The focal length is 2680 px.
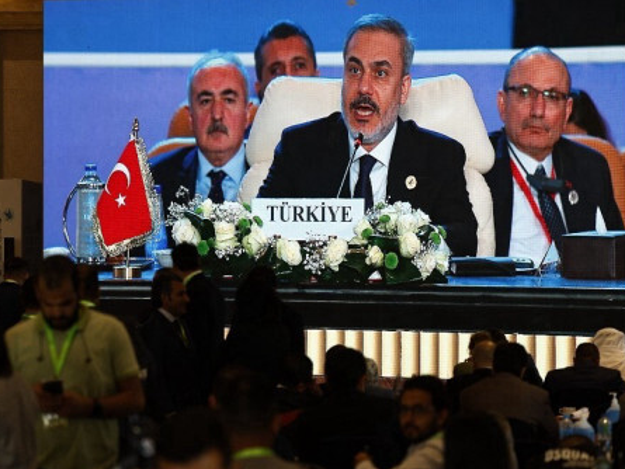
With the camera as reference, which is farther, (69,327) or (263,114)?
(263,114)

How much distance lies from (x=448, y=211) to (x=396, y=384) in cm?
338

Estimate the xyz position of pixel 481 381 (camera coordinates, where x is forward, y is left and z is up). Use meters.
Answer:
(11.90, -0.75, -0.65)

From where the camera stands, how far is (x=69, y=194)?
69.3 ft

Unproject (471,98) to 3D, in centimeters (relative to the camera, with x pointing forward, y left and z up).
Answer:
(2017, -120, 102)

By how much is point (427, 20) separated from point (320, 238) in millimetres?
1955

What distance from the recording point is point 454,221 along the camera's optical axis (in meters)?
20.0

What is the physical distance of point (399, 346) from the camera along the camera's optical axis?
63.3ft

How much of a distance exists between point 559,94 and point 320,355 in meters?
2.64

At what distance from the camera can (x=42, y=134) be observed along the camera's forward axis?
2298cm

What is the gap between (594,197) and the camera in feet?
64.2

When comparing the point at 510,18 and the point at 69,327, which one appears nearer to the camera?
the point at 69,327

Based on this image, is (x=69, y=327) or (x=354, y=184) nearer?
(x=69, y=327)

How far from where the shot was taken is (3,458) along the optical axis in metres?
7.38

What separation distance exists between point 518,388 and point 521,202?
835cm

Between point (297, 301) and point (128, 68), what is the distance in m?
2.94

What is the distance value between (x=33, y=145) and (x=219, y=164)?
3.83 metres

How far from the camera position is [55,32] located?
21.2 m

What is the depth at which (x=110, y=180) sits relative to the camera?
2089 cm

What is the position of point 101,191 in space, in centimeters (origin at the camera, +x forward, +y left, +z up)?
(2088, 164, 33)

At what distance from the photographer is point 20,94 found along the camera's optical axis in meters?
24.2
